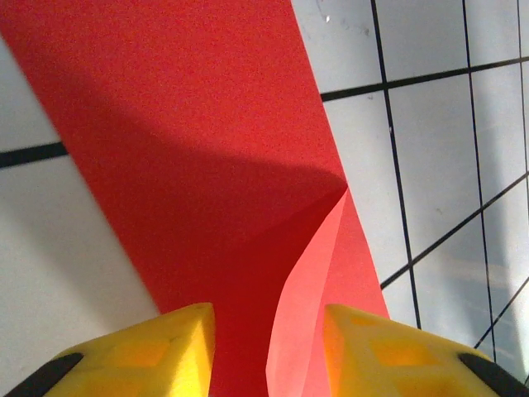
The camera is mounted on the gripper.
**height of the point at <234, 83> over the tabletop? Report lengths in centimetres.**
It's 0.0cm up.

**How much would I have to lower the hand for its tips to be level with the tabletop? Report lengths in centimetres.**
I'd estimate 2.7cm.

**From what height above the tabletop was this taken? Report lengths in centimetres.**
The camera is at 10.1cm.

